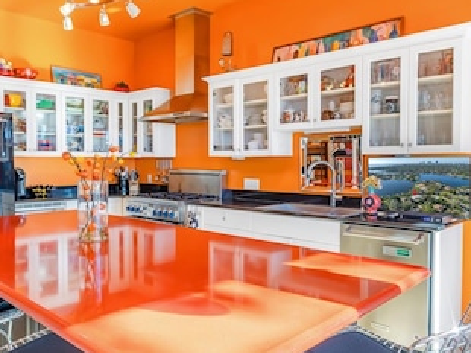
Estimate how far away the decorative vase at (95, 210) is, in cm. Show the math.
Endpoints: (93, 178), (93, 243)
Physical size: about 31.7 cm
Size in the image = 243 - 178 = 65 px
Focal length: about 440 px
Distance from the camera = focal length * physical size / size in the image = 440 * 31.7 / 65 = 214.6 cm
